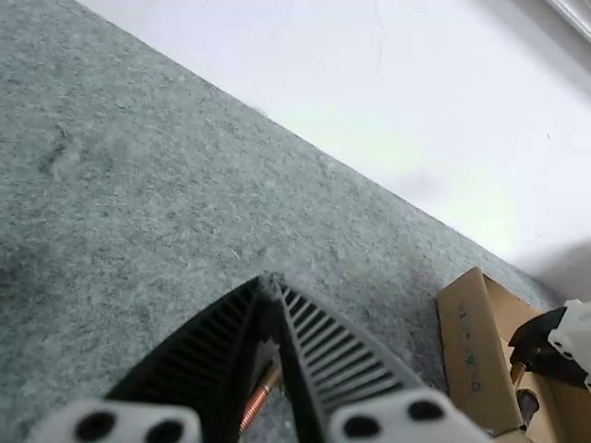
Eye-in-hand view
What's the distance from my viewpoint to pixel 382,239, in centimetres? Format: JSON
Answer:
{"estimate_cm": 41.8}
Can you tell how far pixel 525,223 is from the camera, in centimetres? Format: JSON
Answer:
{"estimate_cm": 53.5}
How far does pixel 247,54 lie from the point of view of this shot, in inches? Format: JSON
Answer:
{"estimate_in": 16.2}
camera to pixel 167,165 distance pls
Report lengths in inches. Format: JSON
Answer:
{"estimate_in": 12.2}
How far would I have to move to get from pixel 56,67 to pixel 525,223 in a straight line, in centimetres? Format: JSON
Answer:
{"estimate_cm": 53.6}
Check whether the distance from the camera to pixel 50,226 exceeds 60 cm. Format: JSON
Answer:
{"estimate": false}
